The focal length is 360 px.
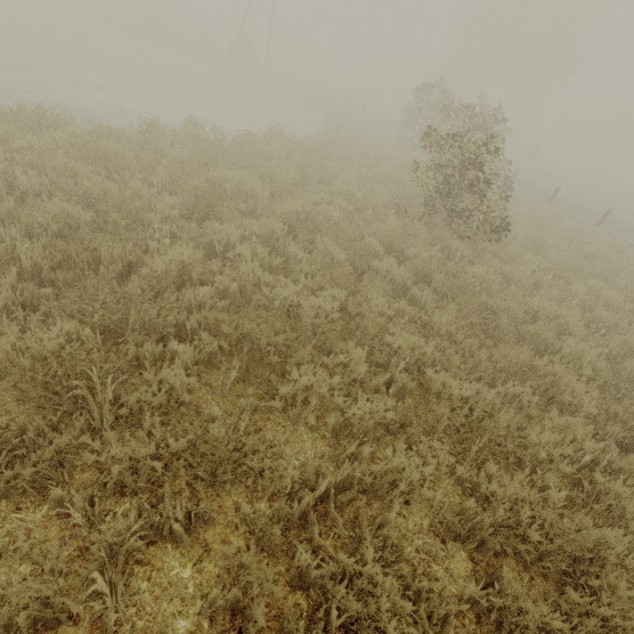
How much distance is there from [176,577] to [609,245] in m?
16.1

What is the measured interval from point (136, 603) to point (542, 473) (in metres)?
3.74

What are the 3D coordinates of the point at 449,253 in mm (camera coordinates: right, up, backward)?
(3165, 1506, -8625)

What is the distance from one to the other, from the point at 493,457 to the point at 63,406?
4003 mm

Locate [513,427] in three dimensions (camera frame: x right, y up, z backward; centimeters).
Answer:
(203, -113, -374)

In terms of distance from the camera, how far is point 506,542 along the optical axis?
10.0 ft

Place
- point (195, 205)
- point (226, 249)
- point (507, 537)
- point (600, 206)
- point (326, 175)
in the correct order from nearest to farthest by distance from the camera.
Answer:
point (507, 537) < point (226, 249) < point (195, 205) < point (326, 175) < point (600, 206)

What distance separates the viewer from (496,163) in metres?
8.36

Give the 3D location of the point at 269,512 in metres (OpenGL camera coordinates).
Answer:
(-0.37, -1.55, -2.90)

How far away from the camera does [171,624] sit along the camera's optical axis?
2.20 metres

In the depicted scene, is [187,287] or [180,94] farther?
[180,94]

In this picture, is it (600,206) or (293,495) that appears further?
(600,206)

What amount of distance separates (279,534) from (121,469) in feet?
3.65

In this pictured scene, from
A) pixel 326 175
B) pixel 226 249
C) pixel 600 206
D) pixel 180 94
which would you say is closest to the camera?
pixel 226 249

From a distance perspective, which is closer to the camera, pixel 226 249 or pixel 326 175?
pixel 226 249

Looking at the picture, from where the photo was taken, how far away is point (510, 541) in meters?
3.07

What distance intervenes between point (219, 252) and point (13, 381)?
10.1 ft

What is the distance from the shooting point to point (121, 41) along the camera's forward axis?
31133 millimetres

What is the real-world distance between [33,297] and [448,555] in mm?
4553

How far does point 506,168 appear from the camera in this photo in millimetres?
12691

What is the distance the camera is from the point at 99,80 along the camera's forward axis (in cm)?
1566
